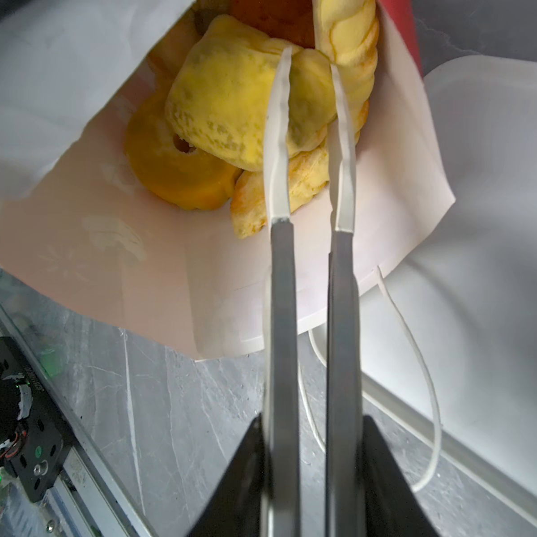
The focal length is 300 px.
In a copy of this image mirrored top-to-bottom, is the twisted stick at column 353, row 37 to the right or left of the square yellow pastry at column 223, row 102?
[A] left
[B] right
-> B
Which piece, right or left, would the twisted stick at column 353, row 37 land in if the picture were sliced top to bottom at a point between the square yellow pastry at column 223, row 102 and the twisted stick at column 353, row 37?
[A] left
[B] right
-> B
